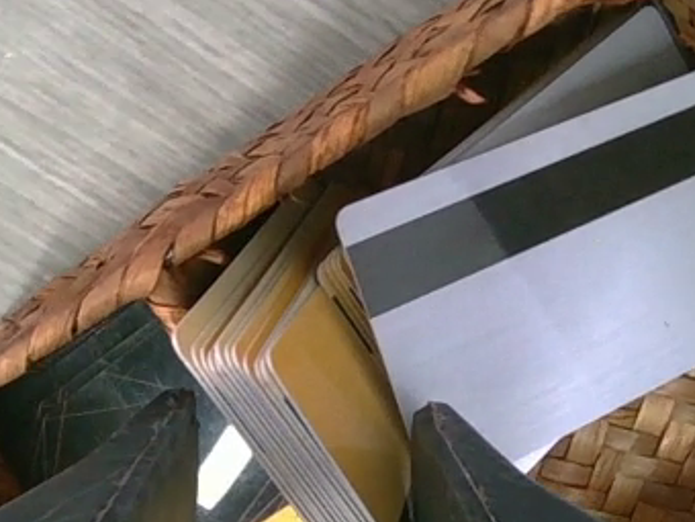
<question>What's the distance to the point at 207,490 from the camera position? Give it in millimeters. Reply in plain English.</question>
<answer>The point at 207,490 has a depth from the camera of 214 mm.</answer>
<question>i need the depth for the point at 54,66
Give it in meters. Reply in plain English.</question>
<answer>The point at 54,66 lies at roughly 0.205 m from the camera.</answer>
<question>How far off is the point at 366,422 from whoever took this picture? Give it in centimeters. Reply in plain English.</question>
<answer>From where the picture was taken, the point at 366,422 is about 13.7 cm away.</answer>
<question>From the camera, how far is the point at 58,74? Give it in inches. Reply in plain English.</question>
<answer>The point at 58,74 appears at a camera distance of 8.1 in.</answer>
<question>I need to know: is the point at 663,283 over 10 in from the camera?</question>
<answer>no</answer>
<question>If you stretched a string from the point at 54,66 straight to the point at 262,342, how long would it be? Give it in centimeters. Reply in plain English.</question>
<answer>As the crow flies, the point at 54,66 to the point at 262,342 is 11.0 cm.</answer>
